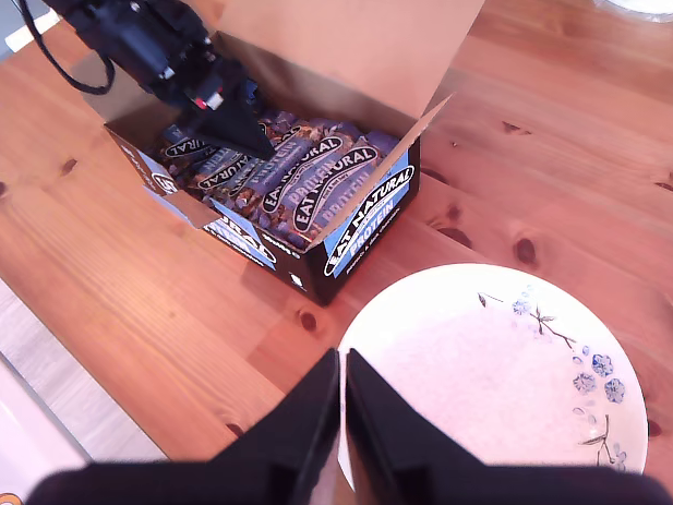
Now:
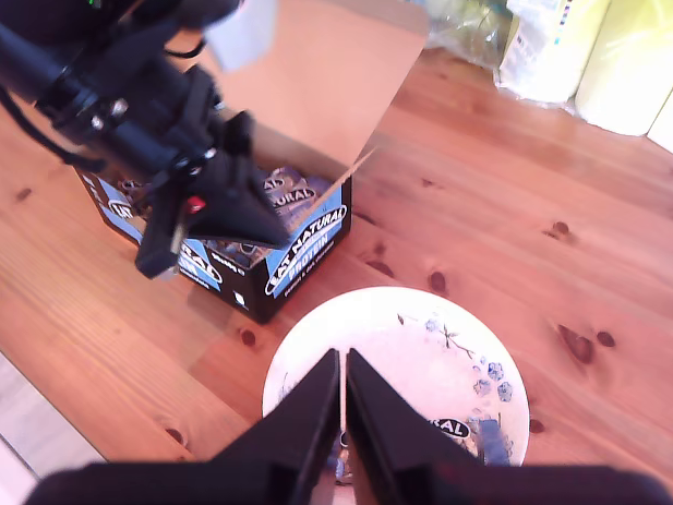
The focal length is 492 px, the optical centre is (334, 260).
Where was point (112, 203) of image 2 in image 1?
[155, 175]
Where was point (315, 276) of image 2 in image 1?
[380, 248]
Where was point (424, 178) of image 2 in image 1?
[506, 122]
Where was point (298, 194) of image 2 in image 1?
[357, 155]
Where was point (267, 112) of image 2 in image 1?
[317, 56]
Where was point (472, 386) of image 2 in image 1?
[572, 381]
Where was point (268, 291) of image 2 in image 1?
[328, 272]
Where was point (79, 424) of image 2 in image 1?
[138, 418]
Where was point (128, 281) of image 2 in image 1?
[179, 260]
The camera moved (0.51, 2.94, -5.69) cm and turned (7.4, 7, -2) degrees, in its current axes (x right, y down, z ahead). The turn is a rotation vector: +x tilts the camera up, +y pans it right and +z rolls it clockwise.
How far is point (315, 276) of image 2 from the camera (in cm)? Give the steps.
Match in image 1: (380, 248)
Lens distortion: small
Corrected for the turn = (380, 248) rotated by (-7.4, -7, 2) degrees = (319, 312)
Disparity in y = 312 - 276 = 36 px
Pixels from centre = 312 - 260 = 52 px
Depth = (focal length * move down - pixels from centre * move ahead) / disparity = (492 * 2.94 - 52 * (-5.69)) / 36 = (1446.48 - (-295.88)) / 36 = 1742.36 / 36 = 48.4 cm
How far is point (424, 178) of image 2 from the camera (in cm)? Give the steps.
Match in image 1: (506, 122)
Lens distortion: small
Corrected for the turn = (506, 122) rotated by (-7.4, -7, 2) degrees = (441, 197)
Disparity in y = 197 - 178 = 19 px
Pixels from centre = 197 - 260 = -63 px
Depth = (focal length * move down - pixels from centre * move ahead) / disparity = (492 * 2.94 - (-63) * (-5.69)) / 19 = (1446.48 - 358.47) / 19 = 1088.01 / 19 = 57.3 cm
